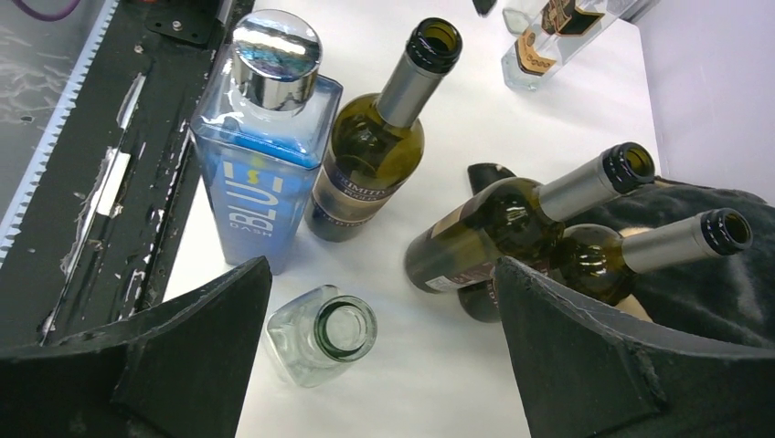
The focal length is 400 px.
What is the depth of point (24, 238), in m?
0.362
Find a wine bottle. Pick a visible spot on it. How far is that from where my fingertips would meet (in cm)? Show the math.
Where the fingertips would meet: at (381, 264), depth ≈ 15.0 cm
Wine bottle: at (507, 223), depth ≈ 30.1 cm
Ahead = object depth − fingertip depth = 30.1 − 15.0 = 15.1 cm
Right of the fingertips ≈ 9.5 cm
Down from the fingertips ≈ -1.5 cm
Total distance = √(ahead² + right² + down²) = √(15.1² + 9.5² + (-1.5)²) = 17.9 cm
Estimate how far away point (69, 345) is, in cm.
7.1
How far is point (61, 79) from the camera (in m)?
0.415
